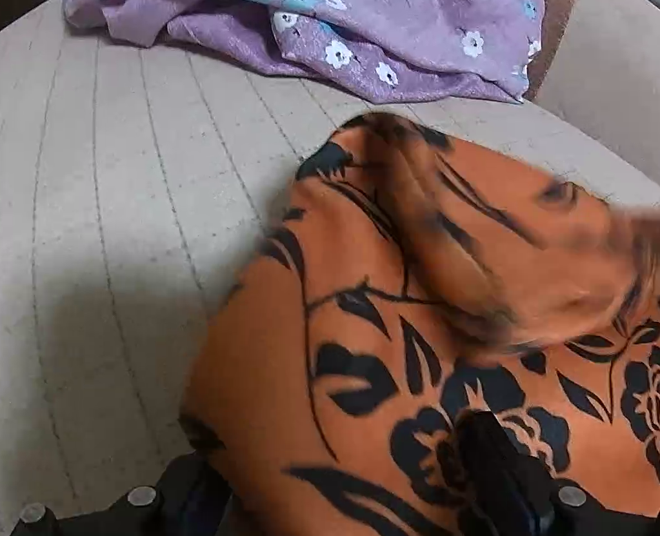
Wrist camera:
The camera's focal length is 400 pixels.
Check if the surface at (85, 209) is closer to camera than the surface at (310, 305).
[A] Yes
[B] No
B
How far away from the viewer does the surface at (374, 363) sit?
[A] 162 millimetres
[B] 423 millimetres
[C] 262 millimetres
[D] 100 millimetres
D
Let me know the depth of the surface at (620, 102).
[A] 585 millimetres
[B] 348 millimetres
B
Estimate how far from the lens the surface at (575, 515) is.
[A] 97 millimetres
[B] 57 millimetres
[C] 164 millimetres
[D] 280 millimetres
B
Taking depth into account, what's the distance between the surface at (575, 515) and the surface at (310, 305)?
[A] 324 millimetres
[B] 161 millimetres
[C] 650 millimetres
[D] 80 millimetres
D
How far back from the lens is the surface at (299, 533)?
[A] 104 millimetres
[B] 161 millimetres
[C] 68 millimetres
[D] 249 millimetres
C
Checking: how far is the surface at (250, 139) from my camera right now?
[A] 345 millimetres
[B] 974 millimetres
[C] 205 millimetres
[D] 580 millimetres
C
